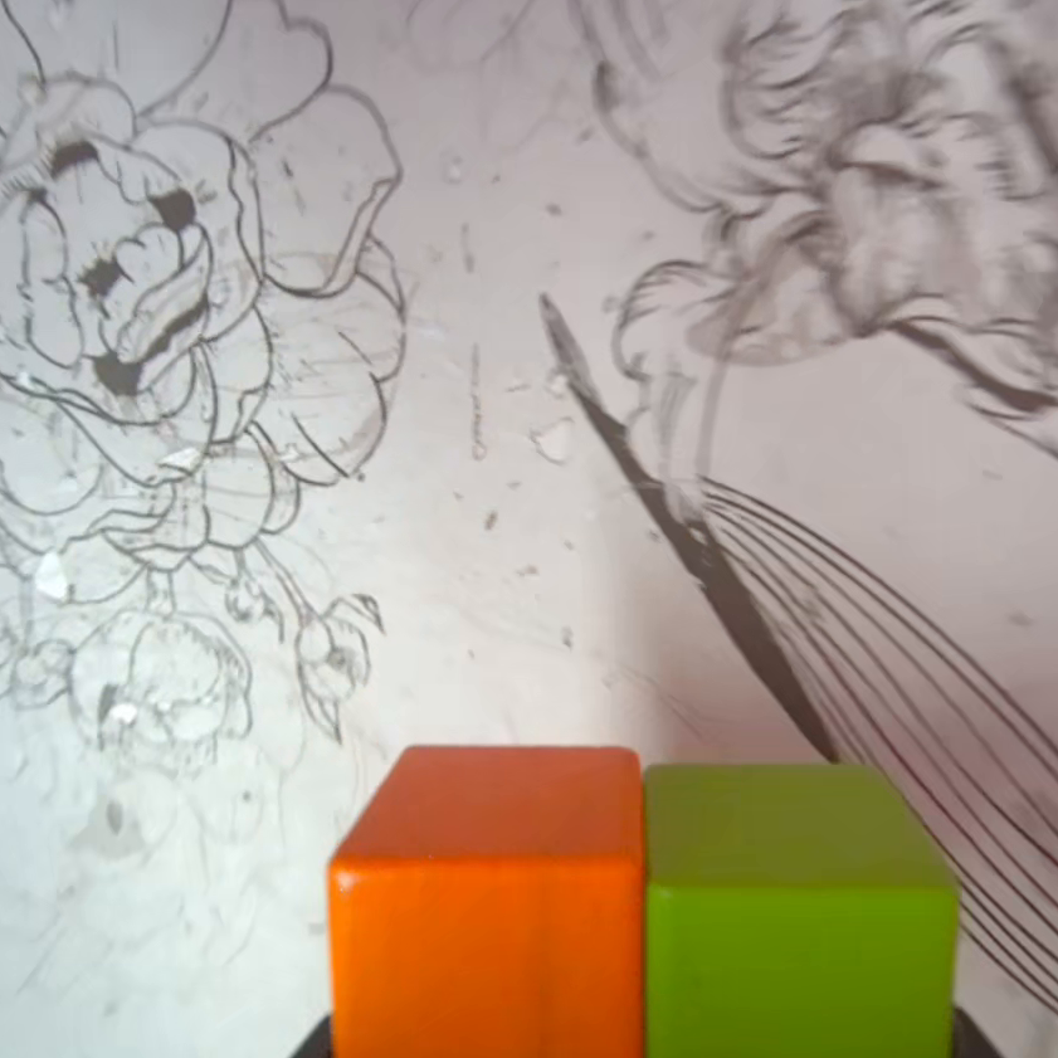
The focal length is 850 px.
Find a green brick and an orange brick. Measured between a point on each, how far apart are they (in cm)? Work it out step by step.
Green brick: at (799, 905), depth ≈ 7.8 cm
Orange brick: at (488, 863), depth ≈ 7.9 cm
Gap in the image plane ≈ 2.9 cm
Depth gap = 7.9 - 7.8 = 0.1 cm
Total distance = √(gap in the image plane² + depth gap²) = √(2.9² + 0.1²) = 2.9 cm
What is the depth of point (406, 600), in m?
0.154
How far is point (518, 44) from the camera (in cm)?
14.9
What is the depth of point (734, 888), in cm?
7.8
